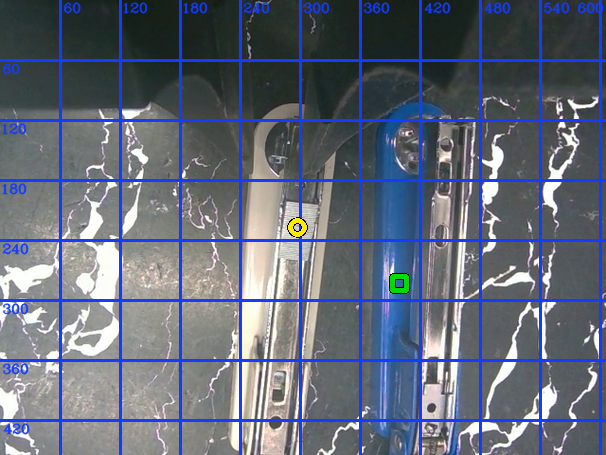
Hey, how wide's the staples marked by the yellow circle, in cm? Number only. 1.3
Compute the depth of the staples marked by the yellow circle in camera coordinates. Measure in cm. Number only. 15.9
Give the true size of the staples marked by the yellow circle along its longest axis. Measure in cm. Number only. 2.2
